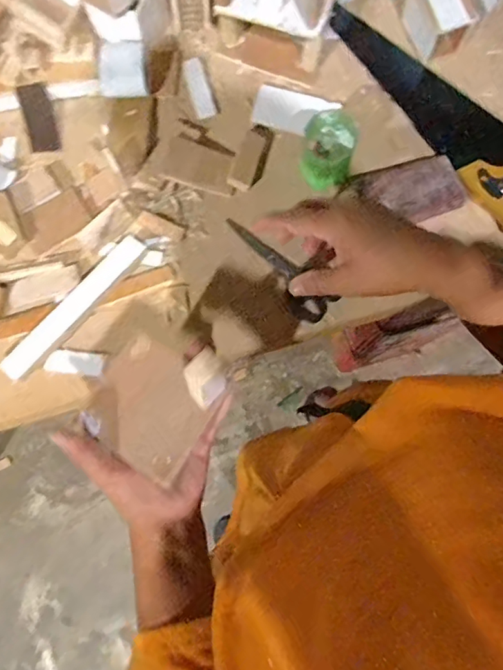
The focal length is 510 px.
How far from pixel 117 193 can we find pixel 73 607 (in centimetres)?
120.9

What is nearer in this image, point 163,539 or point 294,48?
point 163,539

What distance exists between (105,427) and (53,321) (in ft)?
0.624

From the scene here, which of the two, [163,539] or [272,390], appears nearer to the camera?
[163,539]

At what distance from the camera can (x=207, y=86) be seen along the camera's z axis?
2.044 ft

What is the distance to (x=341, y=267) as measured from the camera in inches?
16.14

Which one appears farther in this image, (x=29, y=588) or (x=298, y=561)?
(x=29, y=588)

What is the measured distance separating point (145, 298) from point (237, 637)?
0.366 metres

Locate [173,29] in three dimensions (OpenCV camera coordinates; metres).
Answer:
(-0.097, -0.384, 0.634)

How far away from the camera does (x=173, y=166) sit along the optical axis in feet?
1.944

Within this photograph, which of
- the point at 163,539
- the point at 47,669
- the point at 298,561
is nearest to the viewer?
the point at 298,561

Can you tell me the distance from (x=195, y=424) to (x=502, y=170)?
0.451 metres

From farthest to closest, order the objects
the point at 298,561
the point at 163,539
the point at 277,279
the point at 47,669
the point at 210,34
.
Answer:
the point at 47,669
the point at 210,34
the point at 277,279
the point at 163,539
the point at 298,561

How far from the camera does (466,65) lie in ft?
2.021

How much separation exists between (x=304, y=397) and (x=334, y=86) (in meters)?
0.935

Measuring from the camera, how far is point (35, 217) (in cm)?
58.4

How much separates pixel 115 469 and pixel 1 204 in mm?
338

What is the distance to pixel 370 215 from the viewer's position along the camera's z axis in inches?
15.50

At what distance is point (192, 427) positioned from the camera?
436 mm

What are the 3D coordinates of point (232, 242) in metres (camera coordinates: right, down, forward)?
(-0.022, -0.108, 0.585)

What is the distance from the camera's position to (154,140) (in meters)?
0.607

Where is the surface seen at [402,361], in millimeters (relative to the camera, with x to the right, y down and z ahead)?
(405, 70, 1356)

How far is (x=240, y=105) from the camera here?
0.621 m
